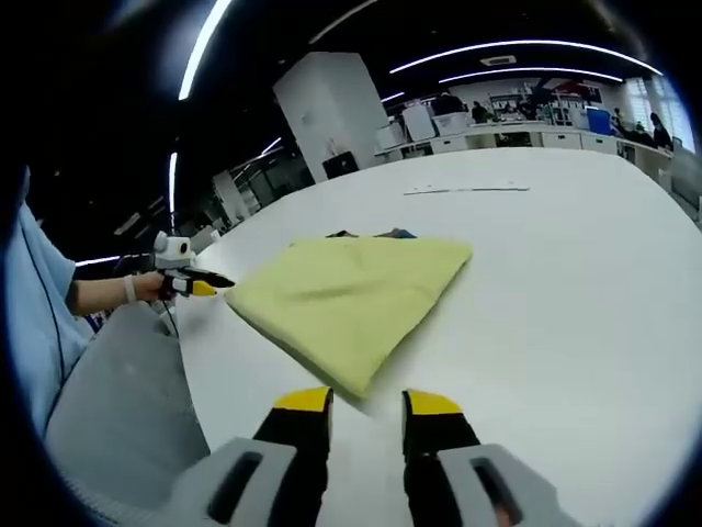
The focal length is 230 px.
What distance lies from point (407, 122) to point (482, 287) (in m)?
2.51

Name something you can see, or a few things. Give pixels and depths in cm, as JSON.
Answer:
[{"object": "garment", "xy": [351, 291], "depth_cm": 24.6}]

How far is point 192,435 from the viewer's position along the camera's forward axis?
162 millimetres

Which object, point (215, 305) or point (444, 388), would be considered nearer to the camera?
point (444, 388)

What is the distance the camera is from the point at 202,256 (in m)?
1.15

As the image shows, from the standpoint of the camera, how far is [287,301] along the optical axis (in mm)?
282

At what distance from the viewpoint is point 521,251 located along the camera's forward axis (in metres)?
0.21

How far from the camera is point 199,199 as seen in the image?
14.201ft

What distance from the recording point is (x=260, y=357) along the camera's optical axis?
0.22 m

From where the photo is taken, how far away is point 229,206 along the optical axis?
490.0cm

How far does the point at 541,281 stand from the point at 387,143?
2746 millimetres

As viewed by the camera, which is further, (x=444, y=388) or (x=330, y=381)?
(x=330, y=381)

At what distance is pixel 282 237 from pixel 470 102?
19.221ft

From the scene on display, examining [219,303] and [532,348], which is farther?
[219,303]

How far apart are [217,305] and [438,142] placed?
2.34 m

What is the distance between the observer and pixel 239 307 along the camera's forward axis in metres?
0.34

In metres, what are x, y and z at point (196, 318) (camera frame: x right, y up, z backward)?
(-0.360, -0.083, -0.404)

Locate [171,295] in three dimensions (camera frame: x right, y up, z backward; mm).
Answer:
(-388, -31, -352)
